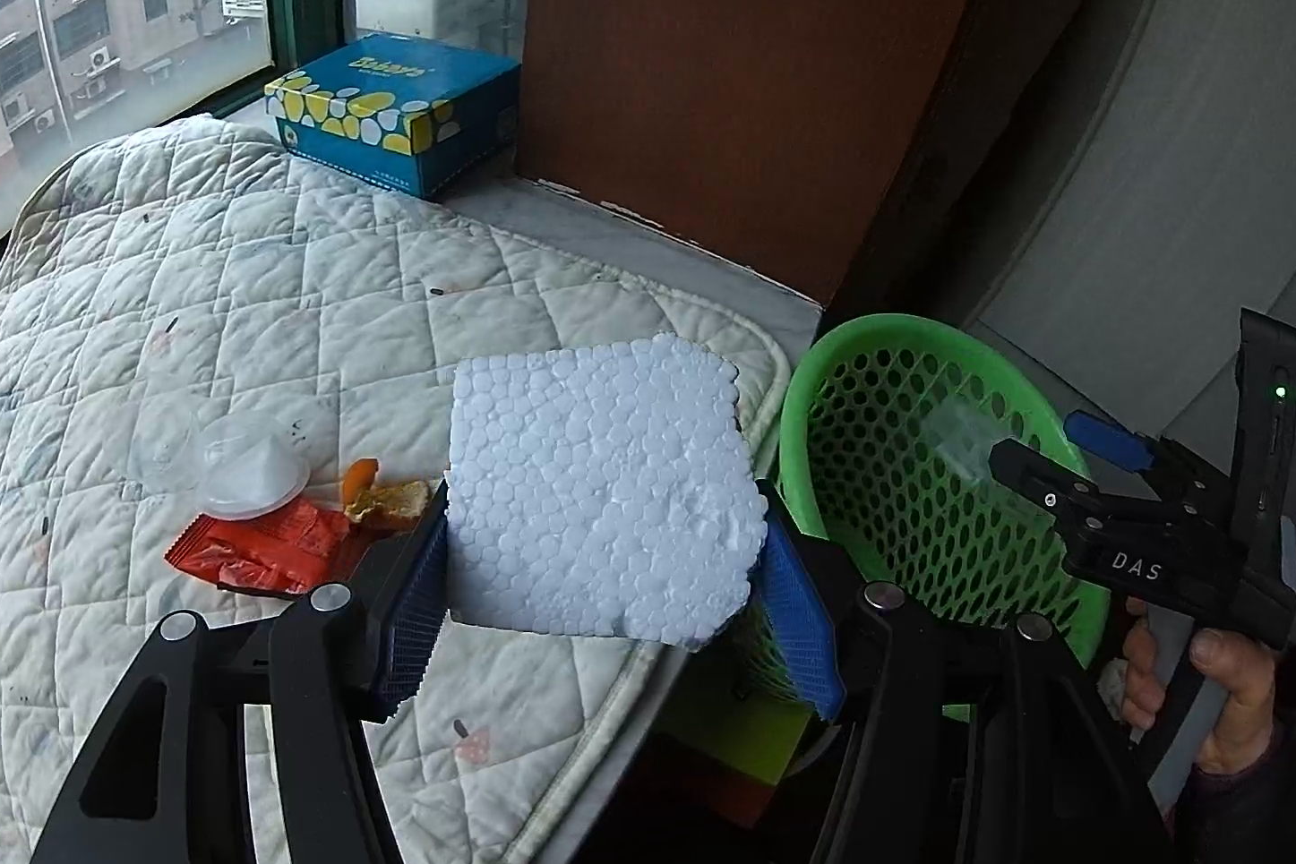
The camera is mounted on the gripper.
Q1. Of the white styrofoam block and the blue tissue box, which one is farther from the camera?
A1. the blue tissue box

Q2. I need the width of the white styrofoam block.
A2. approximately 6.0 centimetres

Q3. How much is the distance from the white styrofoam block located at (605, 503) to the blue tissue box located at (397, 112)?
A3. approximately 39.0 centimetres

